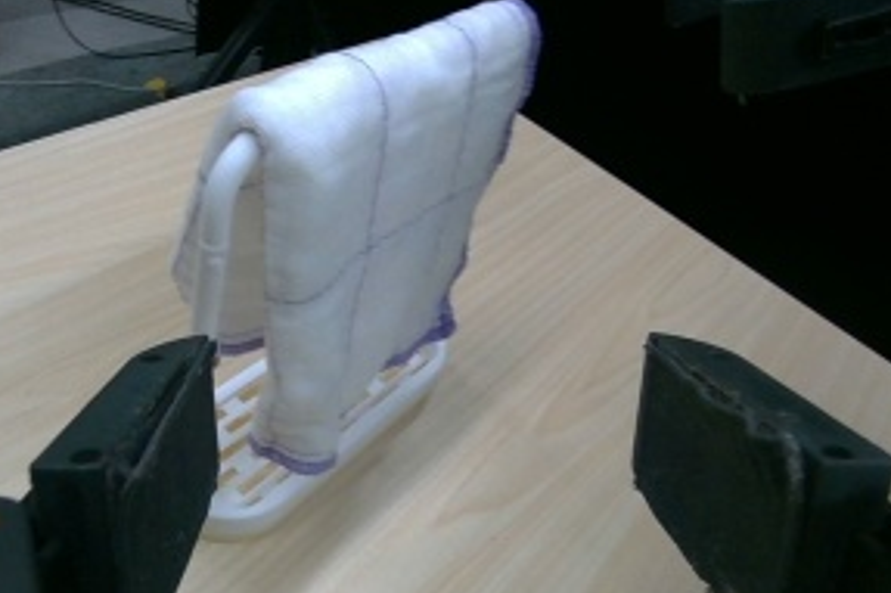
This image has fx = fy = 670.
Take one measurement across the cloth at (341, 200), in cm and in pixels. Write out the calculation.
Physical size ~ 14.4 cm
Endpoints: (262, 453), (393, 36)
Apparent size = sqrt((393 - 262)**2 + (453 - 36)**2) = 437 px
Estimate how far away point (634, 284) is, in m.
0.47
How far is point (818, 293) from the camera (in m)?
0.96
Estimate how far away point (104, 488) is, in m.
0.06
